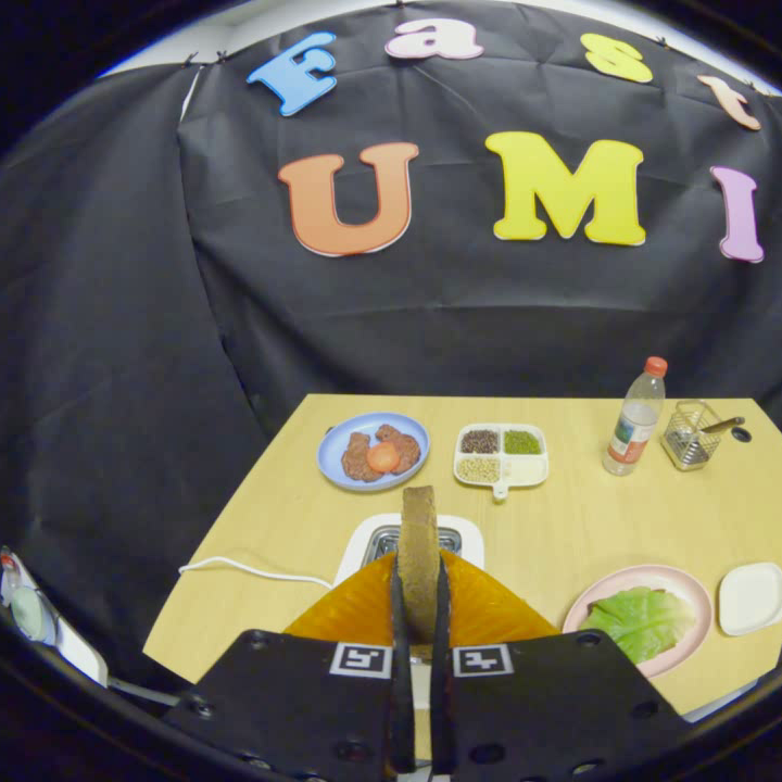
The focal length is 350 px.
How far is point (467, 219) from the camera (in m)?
0.68
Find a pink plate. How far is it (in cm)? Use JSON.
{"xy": [658, 577], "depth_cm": 33.1}
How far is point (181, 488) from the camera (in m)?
0.72
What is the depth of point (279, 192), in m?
0.63
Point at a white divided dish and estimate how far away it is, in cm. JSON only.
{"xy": [524, 468], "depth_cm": 56.7}
